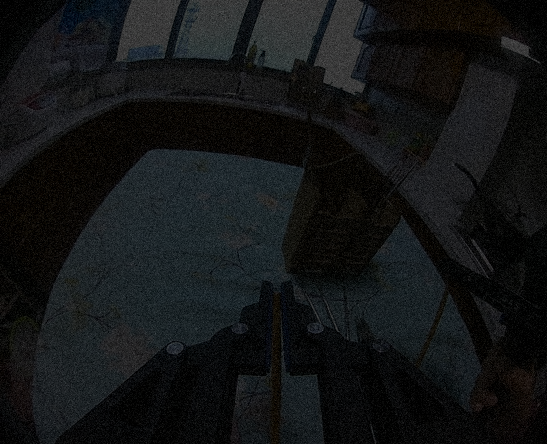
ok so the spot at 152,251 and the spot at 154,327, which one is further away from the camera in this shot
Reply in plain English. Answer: Measured from the camera, the farther of the spot at 152,251 and the spot at 154,327 is the spot at 152,251.
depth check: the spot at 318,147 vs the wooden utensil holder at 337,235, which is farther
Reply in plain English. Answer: Measured from the camera, the farther of the spot at 318,147 and the wooden utensil holder at 337,235 is the spot at 318,147.
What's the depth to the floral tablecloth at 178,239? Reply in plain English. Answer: The distance from the camera to the floral tablecloth at 178,239 is 12.3 inches.
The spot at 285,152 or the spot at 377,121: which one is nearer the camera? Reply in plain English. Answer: When the spot at 285,152 and the spot at 377,121 are compared by distance to the camera, the closer is the spot at 285,152.
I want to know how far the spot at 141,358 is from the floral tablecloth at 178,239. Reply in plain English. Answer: The Euclidean distance from the spot at 141,358 to the floral tablecloth at 178,239 measures 7.6 inches.
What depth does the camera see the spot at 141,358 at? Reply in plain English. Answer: The distance from the camera to the spot at 141,358 is 6.7 inches.
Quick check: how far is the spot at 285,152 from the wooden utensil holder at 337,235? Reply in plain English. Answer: distance from the spot at 285,152 to the wooden utensil holder at 337,235 is roughly 48.3 inches
